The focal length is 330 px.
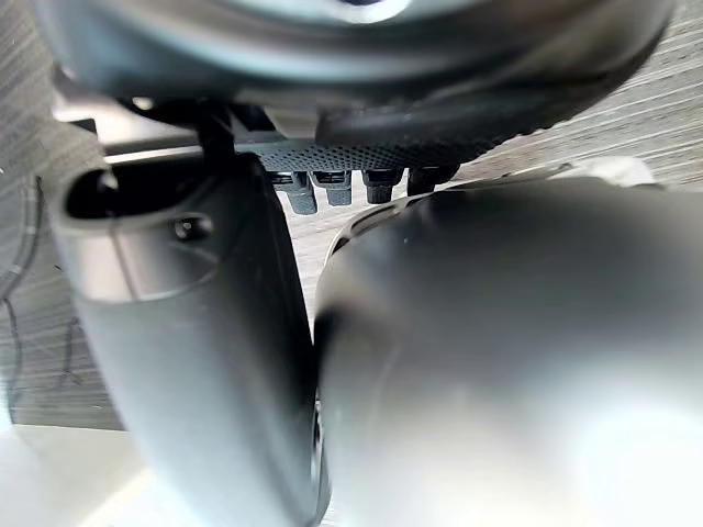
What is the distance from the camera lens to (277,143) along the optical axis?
6.6 cm

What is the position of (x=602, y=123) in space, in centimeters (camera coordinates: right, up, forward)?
(37.2, 22.0, 51.0)

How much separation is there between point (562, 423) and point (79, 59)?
77 mm

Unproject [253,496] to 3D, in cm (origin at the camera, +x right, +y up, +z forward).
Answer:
(-2.1, -4.5, 6.5)

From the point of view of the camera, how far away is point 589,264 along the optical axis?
0.158 feet

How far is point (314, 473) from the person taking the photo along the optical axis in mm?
77

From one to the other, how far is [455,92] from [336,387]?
0.06 m

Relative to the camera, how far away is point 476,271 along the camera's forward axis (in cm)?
5.4

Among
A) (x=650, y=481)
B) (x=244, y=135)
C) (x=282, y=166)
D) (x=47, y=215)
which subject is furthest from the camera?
(x=47, y=215)

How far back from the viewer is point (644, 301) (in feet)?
0.15

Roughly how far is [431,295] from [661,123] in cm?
64.4

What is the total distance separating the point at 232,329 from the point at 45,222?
4.574 ft

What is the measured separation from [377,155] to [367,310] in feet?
0.12

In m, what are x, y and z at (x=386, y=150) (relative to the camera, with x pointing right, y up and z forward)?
(0.006, 0.024, 0.069)

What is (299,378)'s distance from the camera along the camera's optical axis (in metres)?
0.07

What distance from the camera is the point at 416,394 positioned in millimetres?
63

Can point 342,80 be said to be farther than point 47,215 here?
No

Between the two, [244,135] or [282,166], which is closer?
[244,135]

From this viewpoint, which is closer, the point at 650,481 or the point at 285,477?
the point at 650,481

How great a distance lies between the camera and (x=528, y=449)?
0.04 meters

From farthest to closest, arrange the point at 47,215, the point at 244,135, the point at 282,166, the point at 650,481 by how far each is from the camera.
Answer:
the point at 47,215
the point at 282,166
the point at 244,135
the point at 650,481

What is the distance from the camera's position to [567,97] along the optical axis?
0.05 meters
